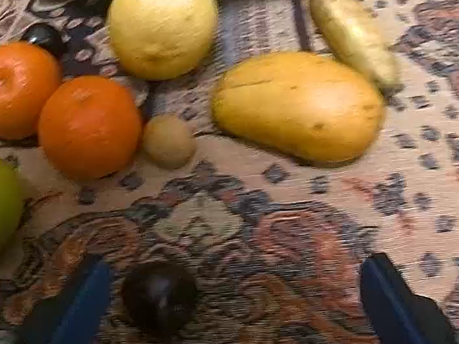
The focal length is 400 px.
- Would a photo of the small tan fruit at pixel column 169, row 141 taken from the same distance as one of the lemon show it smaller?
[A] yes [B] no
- [A]
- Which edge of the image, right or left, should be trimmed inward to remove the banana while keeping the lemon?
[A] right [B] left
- [A]
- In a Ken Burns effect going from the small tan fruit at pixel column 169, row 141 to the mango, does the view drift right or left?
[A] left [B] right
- [B]
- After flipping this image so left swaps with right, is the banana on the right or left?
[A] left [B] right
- [A]
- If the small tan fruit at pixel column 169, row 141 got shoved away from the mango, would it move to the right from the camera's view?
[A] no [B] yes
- [A]
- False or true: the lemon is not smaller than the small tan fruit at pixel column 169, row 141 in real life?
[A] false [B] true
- [B]
